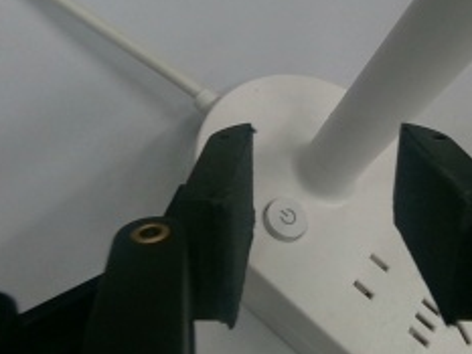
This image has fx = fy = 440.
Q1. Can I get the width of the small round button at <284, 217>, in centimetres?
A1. The small round button at <284, 217> is approximately 1.6 cm in width.

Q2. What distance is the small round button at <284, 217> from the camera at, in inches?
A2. The small round button at <284, 217> is at a depth of 6.1 in.

